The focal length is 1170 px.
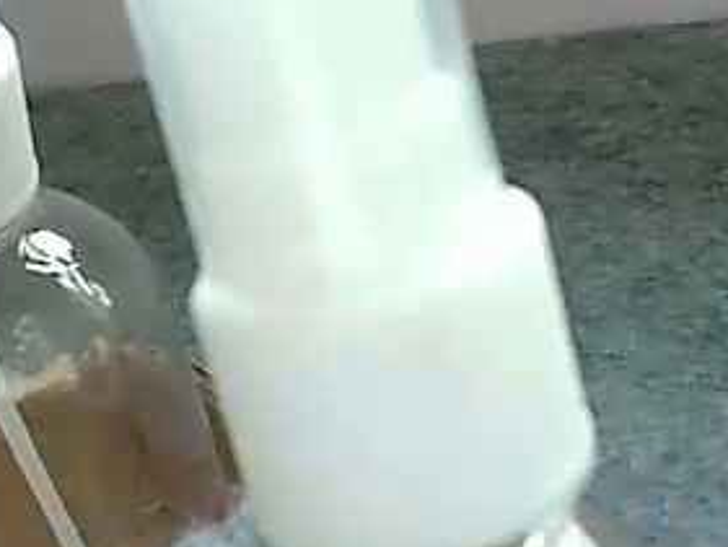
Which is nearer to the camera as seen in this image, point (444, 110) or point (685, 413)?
point (444, 110)

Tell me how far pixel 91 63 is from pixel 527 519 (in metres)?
0.331

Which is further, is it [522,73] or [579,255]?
[522,73]

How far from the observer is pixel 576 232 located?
0.932 feet

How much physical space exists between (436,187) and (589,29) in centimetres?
31.1

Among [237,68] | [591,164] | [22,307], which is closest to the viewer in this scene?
[237,68]

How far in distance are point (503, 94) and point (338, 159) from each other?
0.282 metres

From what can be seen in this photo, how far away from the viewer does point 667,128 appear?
0.315 metres

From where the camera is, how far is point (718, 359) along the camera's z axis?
24.3 cm

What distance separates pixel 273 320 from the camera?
6.9 cm

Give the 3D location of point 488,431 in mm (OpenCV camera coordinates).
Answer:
(8, 10, 71)

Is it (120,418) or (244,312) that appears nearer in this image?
(244,312)

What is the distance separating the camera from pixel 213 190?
0.069 meters

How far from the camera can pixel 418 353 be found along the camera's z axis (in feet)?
0.224

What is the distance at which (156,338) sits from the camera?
0.147m

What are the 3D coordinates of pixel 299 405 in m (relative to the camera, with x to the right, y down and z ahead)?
(-0.004, 0.008, 0.070)

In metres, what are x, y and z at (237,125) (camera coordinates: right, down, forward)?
(-0.007, -0.008, 0.066)

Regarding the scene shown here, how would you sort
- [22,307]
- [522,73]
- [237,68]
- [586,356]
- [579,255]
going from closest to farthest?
[237,68] → [22,307] → [586,356] → [579,255] → [522,73]

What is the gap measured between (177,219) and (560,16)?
135mm

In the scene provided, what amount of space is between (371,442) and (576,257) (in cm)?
21.3

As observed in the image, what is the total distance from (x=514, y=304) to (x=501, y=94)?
278mm

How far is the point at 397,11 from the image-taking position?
6.7 cm

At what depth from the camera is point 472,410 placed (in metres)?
0.070
